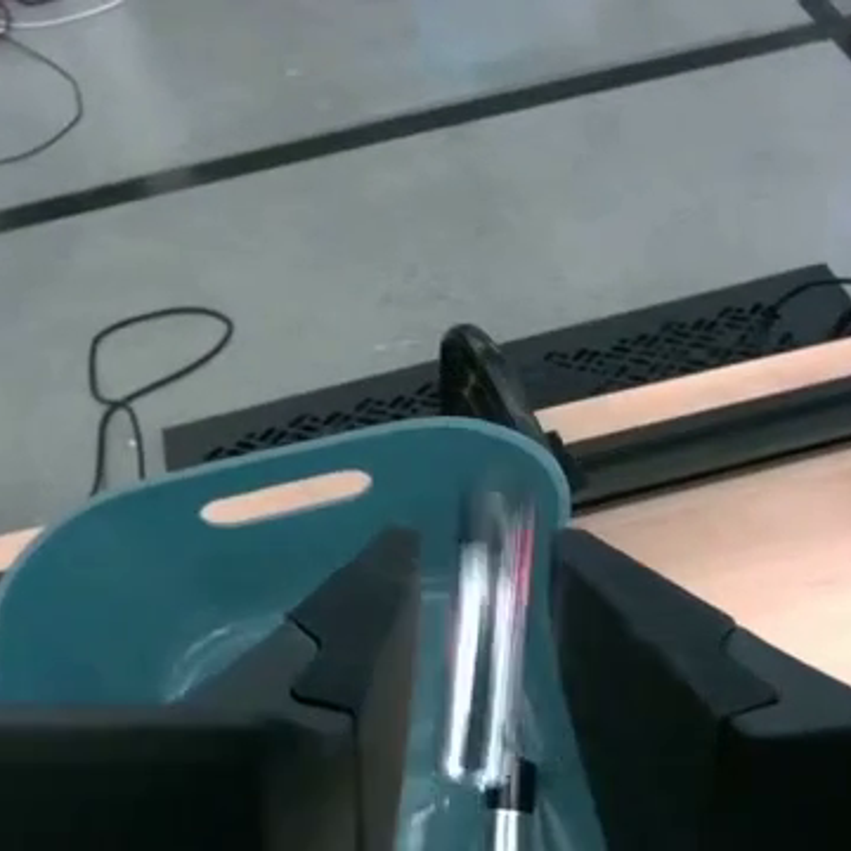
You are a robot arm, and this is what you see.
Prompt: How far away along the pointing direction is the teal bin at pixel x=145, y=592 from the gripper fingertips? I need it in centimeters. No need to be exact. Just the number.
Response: 9

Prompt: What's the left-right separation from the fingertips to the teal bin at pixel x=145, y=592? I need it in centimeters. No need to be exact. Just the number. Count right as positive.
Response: -9

